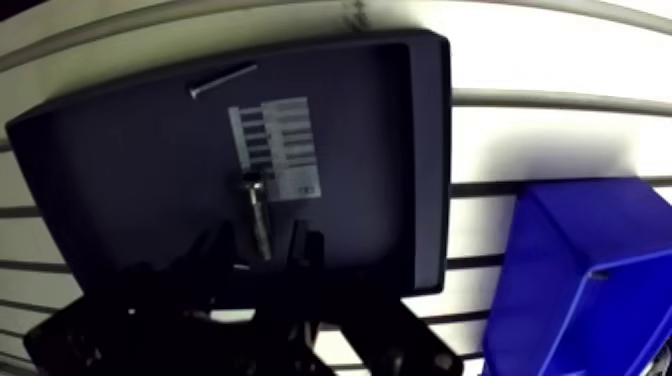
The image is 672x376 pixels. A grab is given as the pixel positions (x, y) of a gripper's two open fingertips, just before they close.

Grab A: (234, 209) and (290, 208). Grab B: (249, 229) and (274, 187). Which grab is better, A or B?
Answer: A

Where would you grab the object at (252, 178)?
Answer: [[231, 214], [293, 213]]

